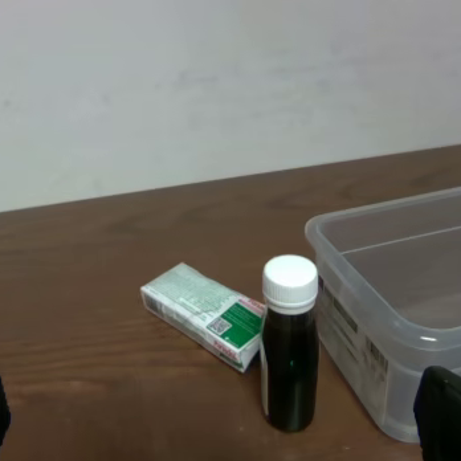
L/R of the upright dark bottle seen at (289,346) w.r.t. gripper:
Right.
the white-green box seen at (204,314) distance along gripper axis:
202 millimeters.
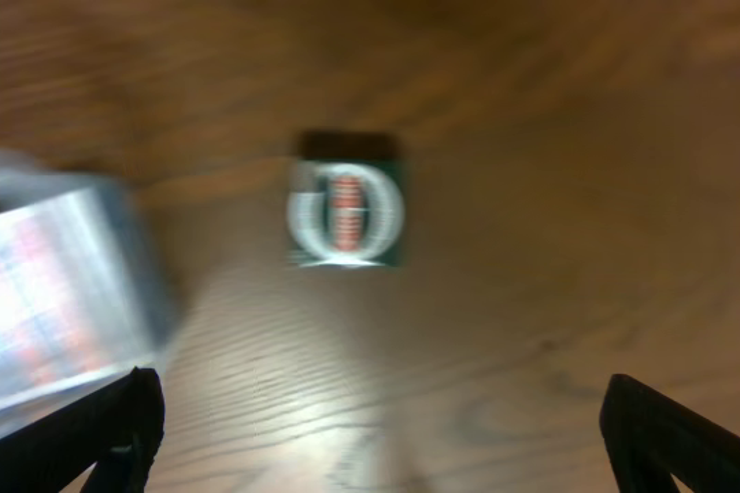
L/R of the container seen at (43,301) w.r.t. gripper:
Left.
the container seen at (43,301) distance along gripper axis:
130 millimeters.
